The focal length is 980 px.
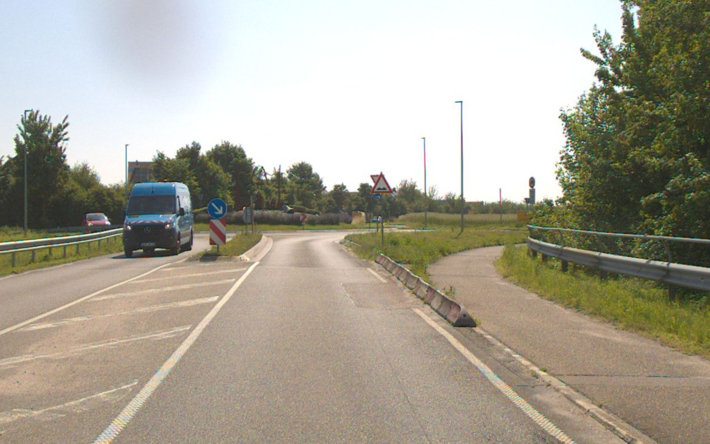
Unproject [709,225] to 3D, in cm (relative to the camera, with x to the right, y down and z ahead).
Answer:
(603, 6, 1686)

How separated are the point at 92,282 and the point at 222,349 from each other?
1148 cm

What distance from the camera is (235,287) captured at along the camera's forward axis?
19085mm

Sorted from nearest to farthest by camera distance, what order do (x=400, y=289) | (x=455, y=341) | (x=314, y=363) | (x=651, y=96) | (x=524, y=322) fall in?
(x=314, y=363)
(x=455, y=341)
(x=524, y=322)
(x=400, y=289)
(x=651, y=96)

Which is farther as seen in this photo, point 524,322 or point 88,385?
point 524,322

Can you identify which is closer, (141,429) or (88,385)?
(141,429)

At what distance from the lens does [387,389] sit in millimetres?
8568

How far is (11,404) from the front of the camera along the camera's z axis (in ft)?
25.3

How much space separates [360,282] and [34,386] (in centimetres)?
1279

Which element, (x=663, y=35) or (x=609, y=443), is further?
(x=663, y=35)

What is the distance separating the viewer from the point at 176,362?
388 inches

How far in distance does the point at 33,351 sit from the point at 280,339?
2880mm

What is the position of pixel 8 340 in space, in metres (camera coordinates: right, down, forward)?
(-4.11, 1.34, 11.45)

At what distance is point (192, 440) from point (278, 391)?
6.31 ft

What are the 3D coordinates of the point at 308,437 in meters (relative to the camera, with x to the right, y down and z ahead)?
(-0.32, 1.41, 6.73)

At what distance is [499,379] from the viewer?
9070mm

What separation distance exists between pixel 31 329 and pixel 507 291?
10060 millimetres

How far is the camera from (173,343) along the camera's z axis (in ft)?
36.6

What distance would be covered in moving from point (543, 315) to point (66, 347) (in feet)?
23.9

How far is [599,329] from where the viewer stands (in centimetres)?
1308

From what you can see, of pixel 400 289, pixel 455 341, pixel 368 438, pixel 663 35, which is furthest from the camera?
pixel 663 35

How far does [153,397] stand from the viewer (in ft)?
26.6

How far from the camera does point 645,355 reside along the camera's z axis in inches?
419
